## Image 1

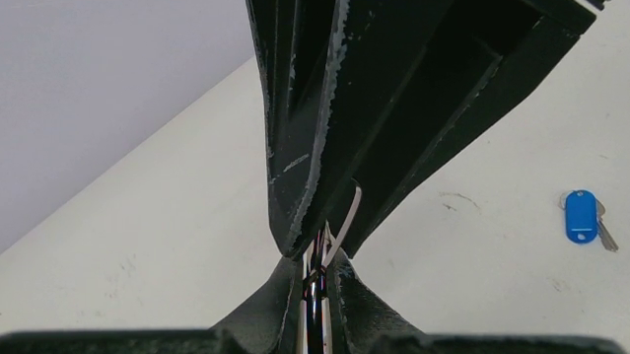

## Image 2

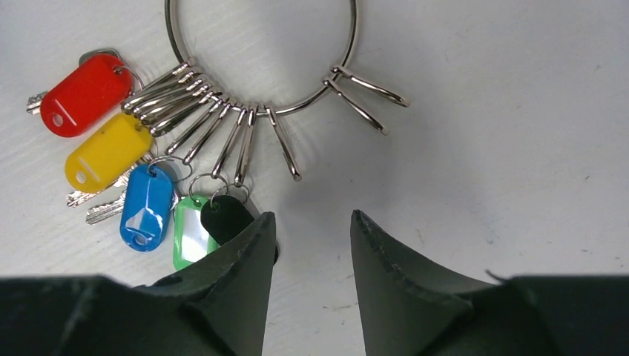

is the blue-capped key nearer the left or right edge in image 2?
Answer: Left.
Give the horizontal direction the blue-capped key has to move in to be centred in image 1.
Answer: Left.
